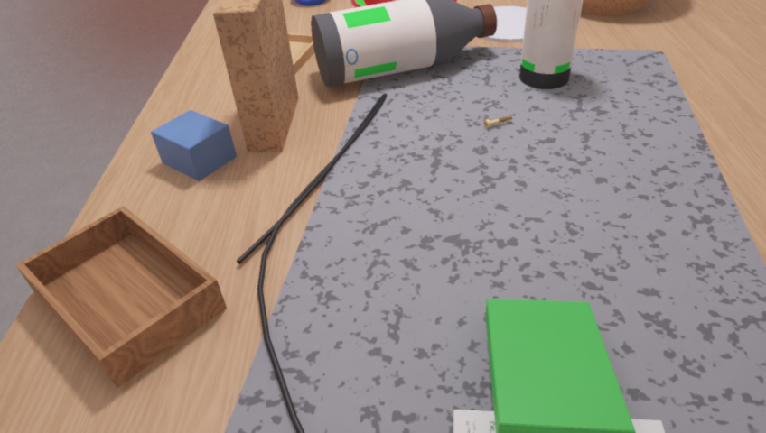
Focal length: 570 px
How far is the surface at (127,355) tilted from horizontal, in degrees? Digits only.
90
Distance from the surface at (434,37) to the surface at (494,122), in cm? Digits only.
11
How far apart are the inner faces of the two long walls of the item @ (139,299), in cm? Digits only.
6
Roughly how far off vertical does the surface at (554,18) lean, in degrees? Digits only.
0
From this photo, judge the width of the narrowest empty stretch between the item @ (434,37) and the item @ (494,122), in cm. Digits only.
10
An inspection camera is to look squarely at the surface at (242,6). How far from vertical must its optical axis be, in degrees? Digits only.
1
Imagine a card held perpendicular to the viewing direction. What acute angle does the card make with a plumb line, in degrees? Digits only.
41
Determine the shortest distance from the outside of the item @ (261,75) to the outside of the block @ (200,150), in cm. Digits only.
1
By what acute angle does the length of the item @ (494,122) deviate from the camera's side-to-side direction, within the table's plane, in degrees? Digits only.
20
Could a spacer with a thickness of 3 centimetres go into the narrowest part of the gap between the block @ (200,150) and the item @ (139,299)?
yep
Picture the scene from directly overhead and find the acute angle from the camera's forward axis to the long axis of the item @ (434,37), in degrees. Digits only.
75
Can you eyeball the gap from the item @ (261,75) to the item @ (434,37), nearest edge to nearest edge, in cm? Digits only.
3
